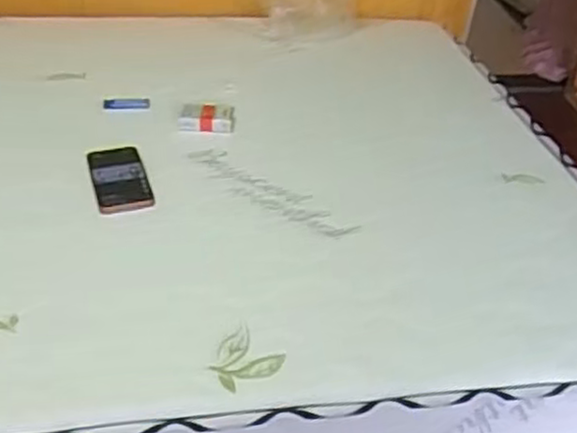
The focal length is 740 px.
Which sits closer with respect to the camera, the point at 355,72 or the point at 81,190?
the point at 81,190

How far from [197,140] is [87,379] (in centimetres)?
48.7

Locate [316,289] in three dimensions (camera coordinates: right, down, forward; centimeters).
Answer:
(3.4, 8.9, 90.6)

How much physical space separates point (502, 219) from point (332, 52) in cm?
55.1

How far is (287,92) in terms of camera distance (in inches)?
51.24

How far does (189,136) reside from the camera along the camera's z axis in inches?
46.82

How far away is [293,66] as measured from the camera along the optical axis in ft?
4.513

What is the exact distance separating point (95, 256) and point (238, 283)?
0.191m

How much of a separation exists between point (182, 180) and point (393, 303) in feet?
1.247

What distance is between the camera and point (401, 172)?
3.709ft

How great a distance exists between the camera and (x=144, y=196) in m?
1.056

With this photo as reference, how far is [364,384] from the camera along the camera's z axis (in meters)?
0.801

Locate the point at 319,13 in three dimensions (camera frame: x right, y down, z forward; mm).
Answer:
(64, -413, 1497)

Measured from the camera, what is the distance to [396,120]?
1253mm

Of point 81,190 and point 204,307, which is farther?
point 81,190

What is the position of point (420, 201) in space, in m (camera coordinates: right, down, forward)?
(0.192, -0.021, 1.067)

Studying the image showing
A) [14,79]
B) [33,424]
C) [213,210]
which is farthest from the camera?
[14,79]

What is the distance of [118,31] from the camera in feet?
5.172

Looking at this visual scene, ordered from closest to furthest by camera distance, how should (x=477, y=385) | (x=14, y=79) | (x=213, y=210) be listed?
(x=477, y=385), (x=213, y=210), (x=14, y=79)

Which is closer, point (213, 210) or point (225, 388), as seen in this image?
point (225, 388)

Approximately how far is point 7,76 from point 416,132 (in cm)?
73.6

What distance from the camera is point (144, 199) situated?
1050 mm

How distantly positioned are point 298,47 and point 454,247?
63.9 centimetres
